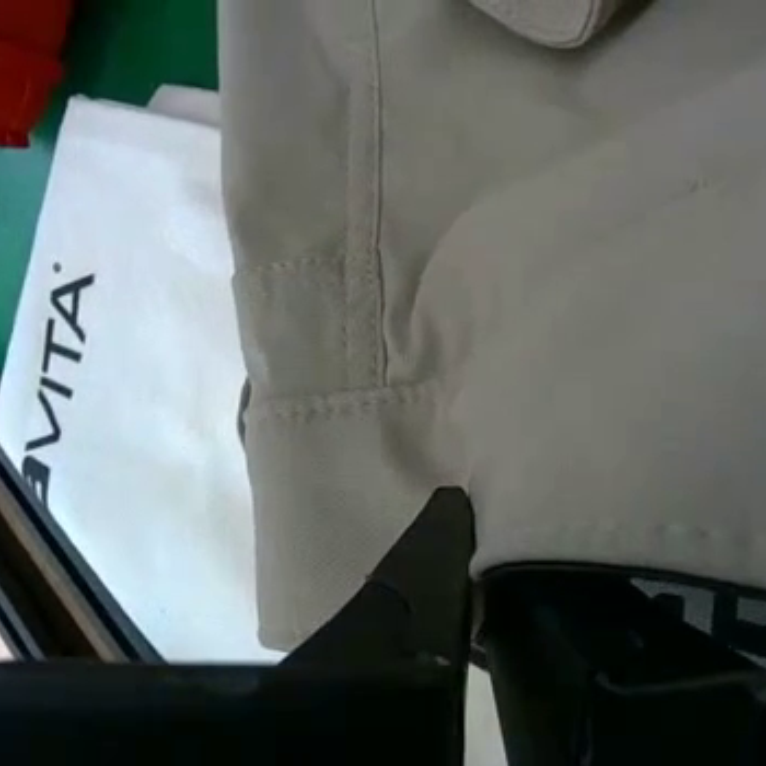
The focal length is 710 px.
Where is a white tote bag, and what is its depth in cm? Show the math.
Location: (108, 473)
Edge pixels: (84, 96), (149, 646)
Apparent size = sqrt((149 - 84)**2 + (646 - 96)**2) = 554 px
Actual size ~ 19.2 cm
Distance = focal length * actual size / apparent size = 710 * 19.2 / 554 = 24.6 cm
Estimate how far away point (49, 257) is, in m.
0.26
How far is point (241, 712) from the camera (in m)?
0.04
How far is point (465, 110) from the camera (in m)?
0.15
